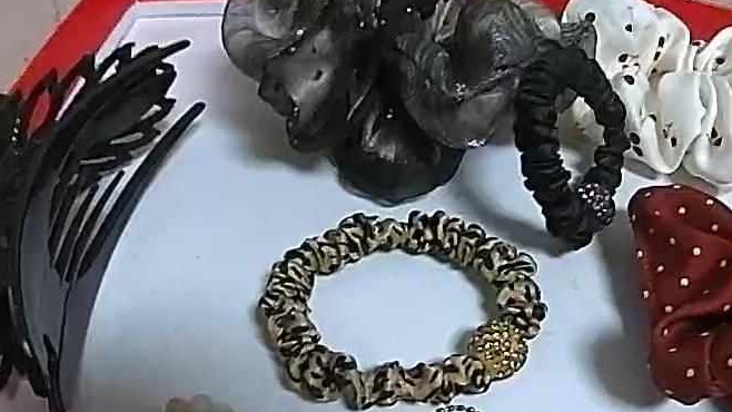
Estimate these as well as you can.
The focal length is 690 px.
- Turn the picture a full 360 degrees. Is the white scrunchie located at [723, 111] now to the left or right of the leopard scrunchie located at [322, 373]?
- Right
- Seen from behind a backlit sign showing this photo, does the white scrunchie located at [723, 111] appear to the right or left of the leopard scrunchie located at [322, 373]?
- Left
